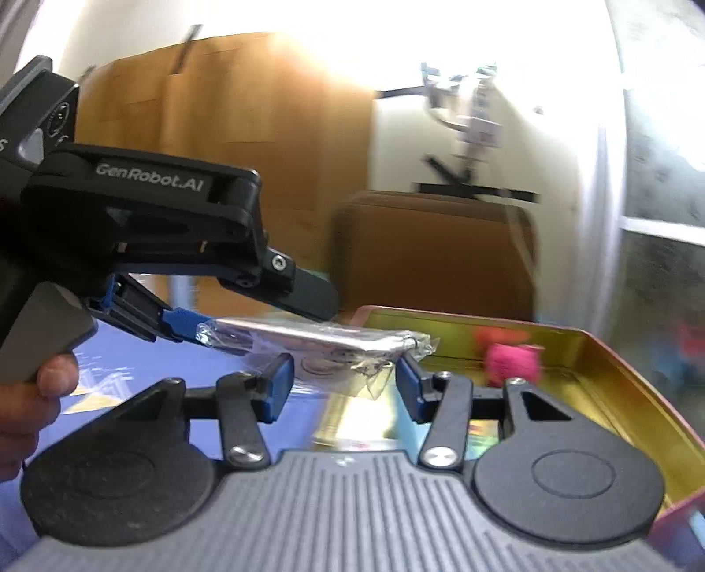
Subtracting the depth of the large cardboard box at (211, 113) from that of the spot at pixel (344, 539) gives -49 cm.
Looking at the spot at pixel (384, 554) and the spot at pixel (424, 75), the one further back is the spot at pixel (424, 75).
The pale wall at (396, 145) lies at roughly 52 cm from the camera.
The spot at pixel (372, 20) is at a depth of 46 cm.
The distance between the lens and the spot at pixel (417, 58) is 48 cm.
